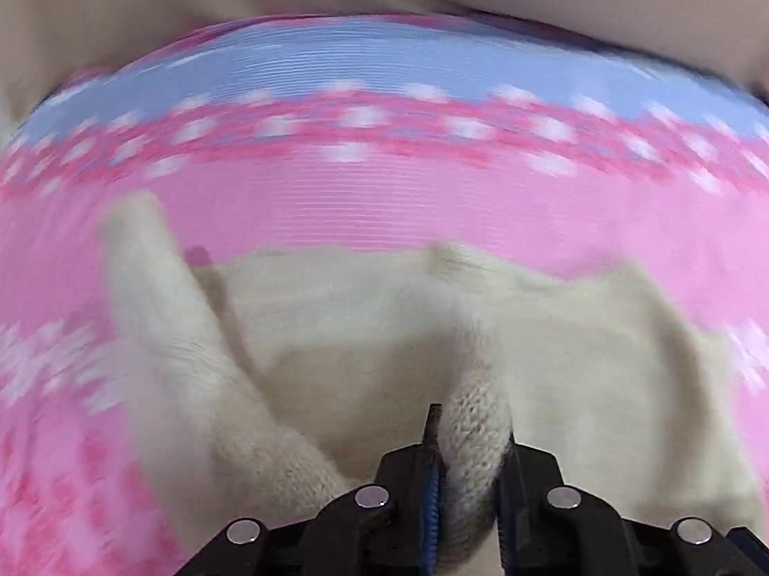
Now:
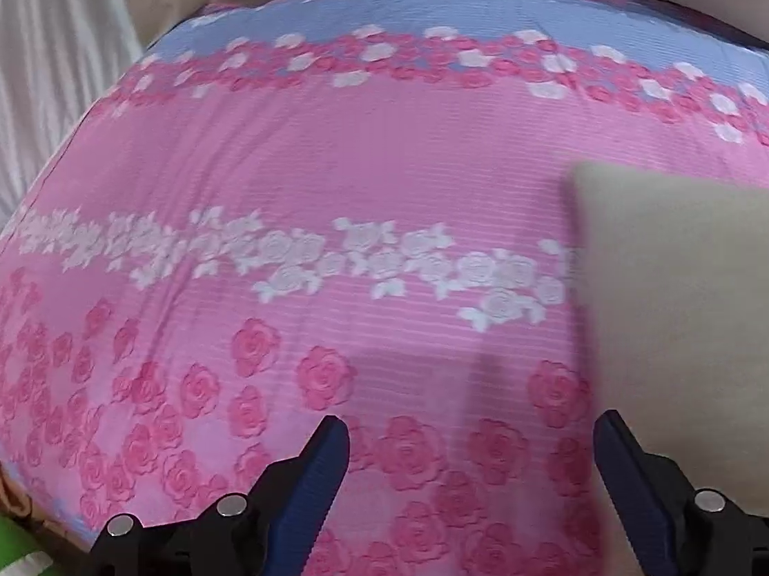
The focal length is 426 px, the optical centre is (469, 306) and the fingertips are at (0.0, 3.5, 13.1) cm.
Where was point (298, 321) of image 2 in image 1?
[121, 432]
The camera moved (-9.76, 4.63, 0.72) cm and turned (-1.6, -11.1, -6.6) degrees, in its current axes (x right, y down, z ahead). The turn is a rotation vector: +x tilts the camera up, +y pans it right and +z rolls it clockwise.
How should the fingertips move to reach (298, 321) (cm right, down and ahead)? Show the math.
Match in image 1: (121, 432)
Lens distortion: too large to triangulate
Estimated depth ≈ 25.3 cm
Right of the camera ≈ -10.7 cm
Down from the camera ≈ 0.9 cm
From the fingertips = (right, down, depth) - fingertips = (-10.7, 0.9, 25.3) - (0.0, 3.5, 13.1) = (-10.7, -2.6, 12.2) cm
Between the fingers? no
